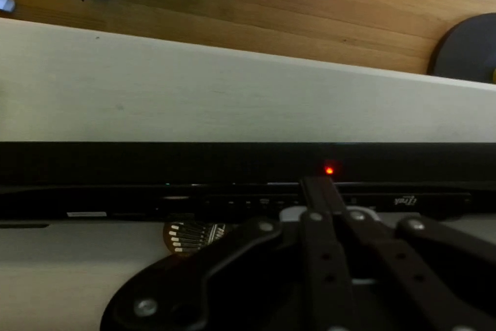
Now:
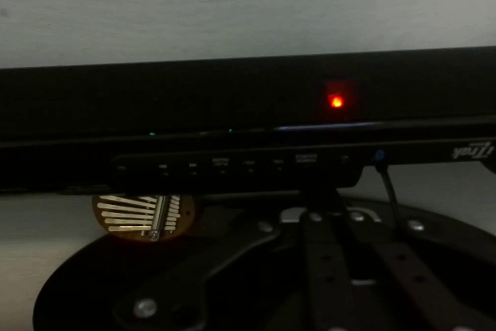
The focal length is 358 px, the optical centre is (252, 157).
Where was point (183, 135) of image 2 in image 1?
[245, 185]
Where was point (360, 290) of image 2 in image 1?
on the gripper
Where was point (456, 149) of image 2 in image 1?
[396, 199]
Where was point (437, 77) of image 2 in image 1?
[386, 159]
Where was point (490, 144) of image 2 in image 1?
[414, 197]
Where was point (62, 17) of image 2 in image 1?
[157, 112]
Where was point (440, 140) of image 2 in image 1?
[387, 193]
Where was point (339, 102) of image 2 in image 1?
[330, 171]
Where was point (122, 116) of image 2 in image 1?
[207, 173]
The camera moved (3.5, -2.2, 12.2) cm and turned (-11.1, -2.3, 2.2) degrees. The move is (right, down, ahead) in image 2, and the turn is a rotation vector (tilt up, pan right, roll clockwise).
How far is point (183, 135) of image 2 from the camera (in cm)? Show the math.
Match in image 1: (245, 185)
Lens distortion: small
With the camera's turn undone = (245, 185) rotated by (11.1, 2.3, -2.2) degrees = (259, 115)
Shift in x = 259 - 183 = 76 px
Pixels from centre = 259 - 252 = 7 px
Depth = (focal length × move right - pixels from centre × move ahead) / shift = (358 × 3.5 - 7 × 12.2) / 76 = (1253 - 85.4) / 76 = 1167.6 / 76 = 15.4 cm
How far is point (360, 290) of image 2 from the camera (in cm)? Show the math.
Match in image 1: it moves with the camera, so can't triangulate
Estimated depth ≈ 9.4 cm
